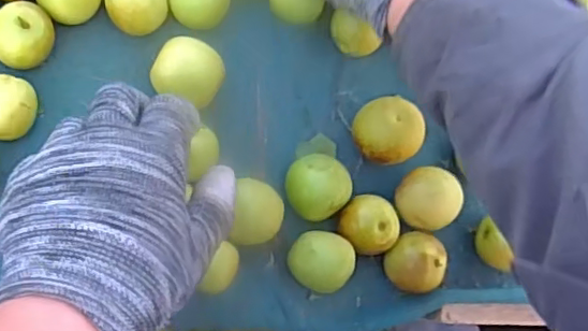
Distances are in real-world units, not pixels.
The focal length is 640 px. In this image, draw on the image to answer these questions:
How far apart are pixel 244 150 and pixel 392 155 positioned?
3.51 inches

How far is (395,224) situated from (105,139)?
0.644 ft

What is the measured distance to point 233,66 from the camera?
40.3 cm

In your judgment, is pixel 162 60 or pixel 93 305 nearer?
pixel 93 305

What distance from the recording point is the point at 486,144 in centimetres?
29.3

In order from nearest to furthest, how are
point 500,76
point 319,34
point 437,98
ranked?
1. point 500,76
2. point 437,98
3. point 319,34

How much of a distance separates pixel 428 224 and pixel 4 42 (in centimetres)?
27.2

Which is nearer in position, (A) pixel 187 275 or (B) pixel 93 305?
(B) pixel 93 305

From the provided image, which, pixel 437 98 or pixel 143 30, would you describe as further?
pixel 143 30

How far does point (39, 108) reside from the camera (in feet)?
1.191

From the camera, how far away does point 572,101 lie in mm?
264

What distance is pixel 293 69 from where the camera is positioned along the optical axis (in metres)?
0.419

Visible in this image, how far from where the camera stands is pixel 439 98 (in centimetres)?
31.1

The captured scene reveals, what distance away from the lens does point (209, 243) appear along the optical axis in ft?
0.878

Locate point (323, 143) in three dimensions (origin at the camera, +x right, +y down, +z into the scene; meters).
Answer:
(0.017, -0.013, 0.412)

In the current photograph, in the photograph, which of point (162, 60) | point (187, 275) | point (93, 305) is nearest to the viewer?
point (93, 305)

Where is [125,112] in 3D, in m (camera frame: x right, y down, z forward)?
(-0.075, -0.024, 0.276)

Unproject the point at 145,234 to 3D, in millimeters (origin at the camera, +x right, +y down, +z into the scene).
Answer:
(-57, 26, 237)

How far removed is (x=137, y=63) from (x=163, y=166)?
15.6 centimetres

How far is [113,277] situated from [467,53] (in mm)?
174

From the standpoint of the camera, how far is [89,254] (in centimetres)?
22.8

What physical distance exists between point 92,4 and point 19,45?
0.051 meters

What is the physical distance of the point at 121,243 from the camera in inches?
9.15
